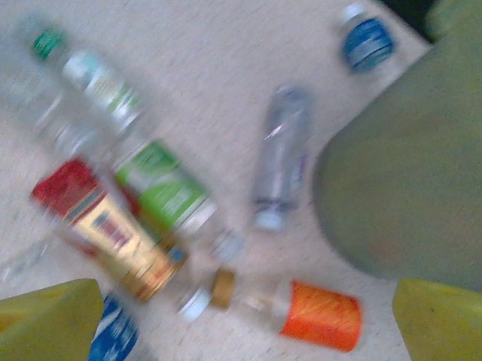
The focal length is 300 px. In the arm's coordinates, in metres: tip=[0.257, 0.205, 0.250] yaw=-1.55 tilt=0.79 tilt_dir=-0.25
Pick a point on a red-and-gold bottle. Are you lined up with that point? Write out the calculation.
Red-and-gold bottle: at (98, 226)
Spot straight below the gripper: (187, 278)
Offset right in the picture ≈ -0.081 m
Offset up in the picture ≈ 0.043 m
Picture right, in the arm's axes = (cos(yaw), sin(yaw)) = (cos(-1.55), sin(-1.55)) = (0.021, -1.000)
Picture up, in the arm's axes = (-sin(yaw), cos(yaw)) = (1.000, 0.021)
Move = offset right × picture right + offset up × picture up = -0.081 × (0.021, -1.000) + 0.043 × (1.000, 0.021) = (0.041, 0.082) m
New position = tip + move = (0.257, 0.205) + (0.041, 0.082) = (0.298, 0.287) m
Distance to move = √(0.041² + 0.082²) = 0.092 m
Lined up (within 0.02 m)? 0.092 ≥ 0.02, so no
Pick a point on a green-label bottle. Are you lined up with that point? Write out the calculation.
Green-label bottle: at (162, 188)
Spot straight below the gripper: (187, 278)
Offset right in the picture ≈ -0.032 m
Offset up in the picture ≈ 0.082 m
Picture right, in the arm's axes = (cos(yaw), sin(yaw)) = (cos(-1.55), sin(-1.55)) = (0.021, -1.000)
Picture up, in the arm's axes = (-sin(yaw), cos(yaw)) = (1.000, 0.021)
Move = offset right × picture right + offset up × picture up = -0.032 × (0.021, -1.000) + 0.082 × (1.000, 0.021) = (0.081, 0.034) m
New position = tip + move = (0.257, 0.205) + (0.081, 0.034) = (0.338, 0.239) m
Distance to move = √(0.081² + 0.034²) = 0.088 m
Lined up (within 0.02 m)? 0.088 ≥ 0.02, so no
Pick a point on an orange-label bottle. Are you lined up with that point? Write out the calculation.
Orange-label bottle: at (316, 312)
Spot straight below the gripper: (187, 278)
Offset right in the picture ≈ 0.117 m
Offset up in the picture ≈ -0.031 m
Picture right, in the arm's axes = (cos(yaw), sin(yaw)) = (cos(-1.55), sin(-1.55)) = (0.021, -1.000)
Picture up, in the arm's axes = (-sin(yaw), cos(yaw)) = (1.000, 0.021)
Move = offset right × picture right + offset up × picture up = 0.117 × (0.021, -1.000) + (-0.031) × (1.000, 0.021) = (-0.029, -0.118) m
New position = tip + move = (0.257, 0.205) + (-0.029, -0.118) = (0.228, 0.087) m
Distance to move = √((-0.029)² + (-0.118)²) = 0.122 m
Lined up (within 0.02 m)? 0.122 ≥ 0.02, so no
